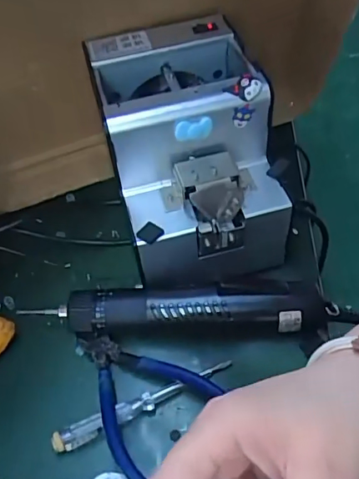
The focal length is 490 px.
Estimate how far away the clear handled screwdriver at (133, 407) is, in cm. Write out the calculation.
Edges: (52, 446), (232, 363)
True span parallel to the image plane ≈ 14.6 cm
Apparent span = √((232 − 52)² + (446 − 363)²) = 198 px
Distance = focal length × true span / apparent span = 490 × 14.6 / 198 = 36.1 cm
